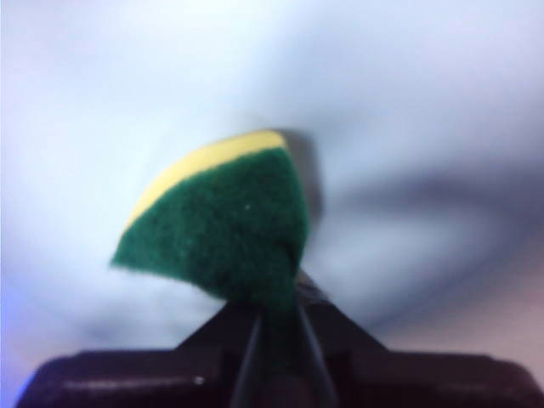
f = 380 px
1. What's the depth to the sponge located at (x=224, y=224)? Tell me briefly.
Close to 4.7 inches.
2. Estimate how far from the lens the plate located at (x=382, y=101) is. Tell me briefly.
About 5.7 inches from the camera.
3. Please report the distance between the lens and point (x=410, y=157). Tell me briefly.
Maybe 5.9 inches.
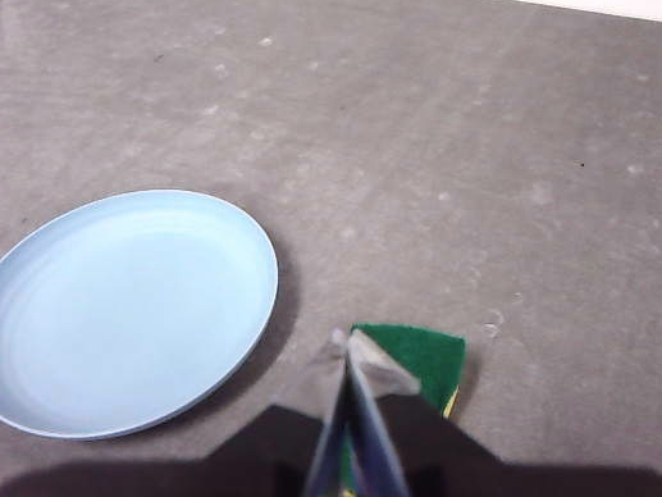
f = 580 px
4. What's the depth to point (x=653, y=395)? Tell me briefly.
Close to 13.2 inches.
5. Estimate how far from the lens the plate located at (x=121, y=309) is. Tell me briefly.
About 15.8 inches from the camera.
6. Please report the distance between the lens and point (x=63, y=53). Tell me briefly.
Maybe 26.7 inches.
